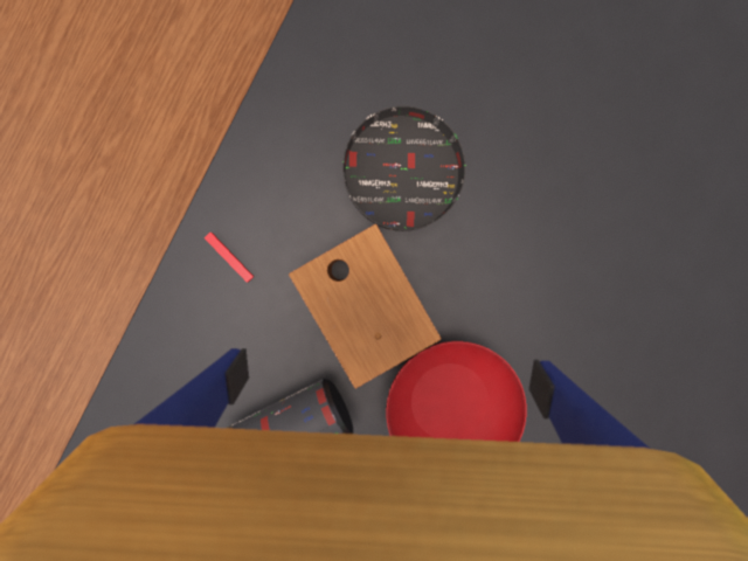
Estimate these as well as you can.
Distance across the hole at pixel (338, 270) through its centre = 2.1 centimetres
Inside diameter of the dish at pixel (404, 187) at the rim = 12.5 centimetres
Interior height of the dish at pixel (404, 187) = 2.2 centimetres
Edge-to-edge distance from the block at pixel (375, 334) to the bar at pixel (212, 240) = 4.8 centimetres
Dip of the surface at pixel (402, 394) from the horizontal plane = 31°
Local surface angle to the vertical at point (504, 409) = 54°
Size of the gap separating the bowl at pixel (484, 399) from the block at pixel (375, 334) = 0.9 centimetres
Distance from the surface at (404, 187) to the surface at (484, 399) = 24.9 centimetres
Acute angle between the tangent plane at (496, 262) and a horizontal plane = 0°
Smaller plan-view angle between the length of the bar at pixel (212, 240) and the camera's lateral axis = 47°
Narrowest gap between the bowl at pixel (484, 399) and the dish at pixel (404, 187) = 12.0 centimetres
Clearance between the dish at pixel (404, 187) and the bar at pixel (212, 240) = 13.2 centimetres
